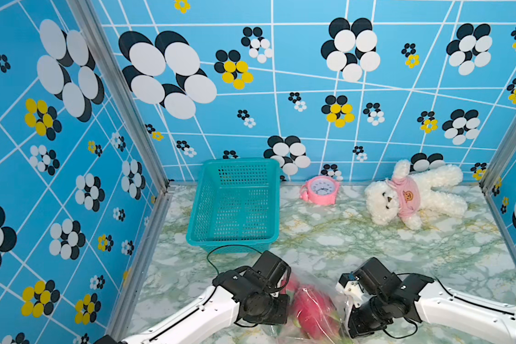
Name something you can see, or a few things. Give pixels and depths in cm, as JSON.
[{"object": "pink alarm clock", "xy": [320, 190], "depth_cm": 117.8}]
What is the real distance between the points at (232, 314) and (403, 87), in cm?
79.2
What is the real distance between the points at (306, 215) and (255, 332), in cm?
41.9
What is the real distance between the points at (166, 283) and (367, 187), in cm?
68.8
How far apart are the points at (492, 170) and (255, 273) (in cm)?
95.4
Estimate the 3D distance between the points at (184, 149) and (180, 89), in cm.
22.7
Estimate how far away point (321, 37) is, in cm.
88.2
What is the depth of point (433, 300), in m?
0.579
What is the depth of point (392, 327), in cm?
88.3
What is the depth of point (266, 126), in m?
1.098
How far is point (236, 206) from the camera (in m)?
1.159
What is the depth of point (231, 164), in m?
1.178
